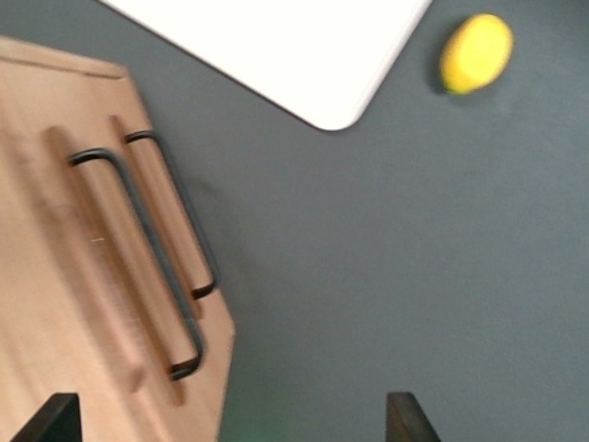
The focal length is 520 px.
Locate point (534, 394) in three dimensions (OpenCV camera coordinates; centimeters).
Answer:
(30.7, 22.2, 68.1)

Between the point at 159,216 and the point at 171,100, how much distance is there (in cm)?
16.5

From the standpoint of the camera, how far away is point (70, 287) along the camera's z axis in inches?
11.00

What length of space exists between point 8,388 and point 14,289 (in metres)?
0.063

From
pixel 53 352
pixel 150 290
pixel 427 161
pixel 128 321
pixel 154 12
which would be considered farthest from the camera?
pixel 427 161

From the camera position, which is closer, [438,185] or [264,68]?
[264,68]

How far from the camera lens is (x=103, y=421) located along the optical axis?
29.6 centimetres

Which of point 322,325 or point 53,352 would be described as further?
point 322,325

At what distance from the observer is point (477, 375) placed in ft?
2.209

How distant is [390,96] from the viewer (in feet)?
1.934

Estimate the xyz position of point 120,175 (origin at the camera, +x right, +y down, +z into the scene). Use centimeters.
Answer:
(-11.2, -2.9, 32.8)

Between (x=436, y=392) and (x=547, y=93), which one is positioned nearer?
(x=547, y=93)

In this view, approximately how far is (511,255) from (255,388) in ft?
1.178

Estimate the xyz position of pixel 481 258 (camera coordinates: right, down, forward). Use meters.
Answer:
(0.224, 0.045, 0.636)

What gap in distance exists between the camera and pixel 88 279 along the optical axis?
30.1 cm

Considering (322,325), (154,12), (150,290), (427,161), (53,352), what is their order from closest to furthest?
(53,352)
(150,290)
(154,12)
(427,161)
(322,325)

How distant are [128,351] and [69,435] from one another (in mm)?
195

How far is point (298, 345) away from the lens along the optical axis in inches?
25.98

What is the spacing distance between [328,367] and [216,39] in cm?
42.0

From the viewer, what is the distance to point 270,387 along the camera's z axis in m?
0.673

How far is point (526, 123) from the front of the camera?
0.600 metres

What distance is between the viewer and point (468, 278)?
642 millimetres

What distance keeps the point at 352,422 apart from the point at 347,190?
1.018 feet
